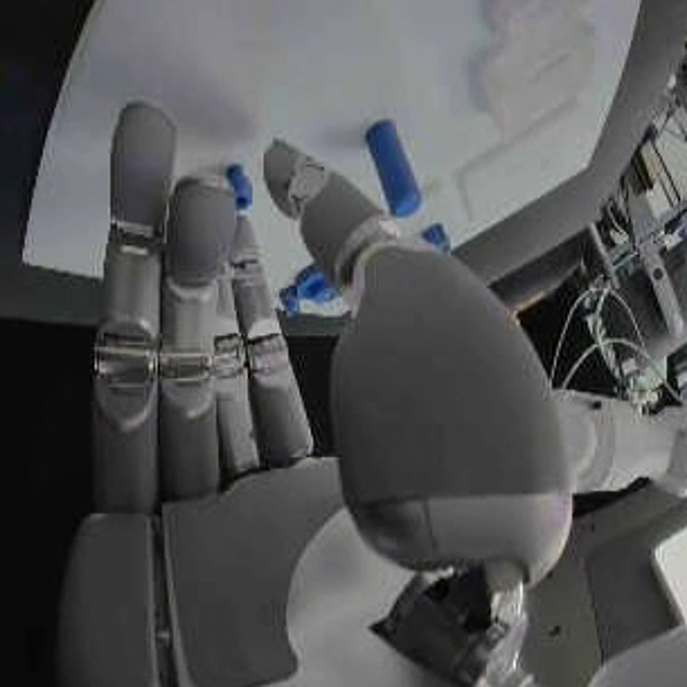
Looking at this photo, what's the depth of pixel column 113, row 73?
Answer:
73 mm
Looking at this photo, what's the depth of pixel column 546, row 163?
Answer:
239 mm
Looking at this photo, what's the depth of pixel column 564, row 206?
Answer:
391 mm
Looking at this photo, what's the depth of pixel column 327, row 32?
Answer:
96 mm
Looking at this photo, what's the depth of pixel column 95, row 32?
Answer:
58 mm
Looking at this photo, what's the depth of pixel column 523, row 275?
Answer:
1303 mm
What's the spatial distance between pixel column 95, row 32 and pixel column 327, row 32?
Answer:
91 mm
I want to know how far pixel column 494, row 242 is from the camera.
Answer:
427 mm
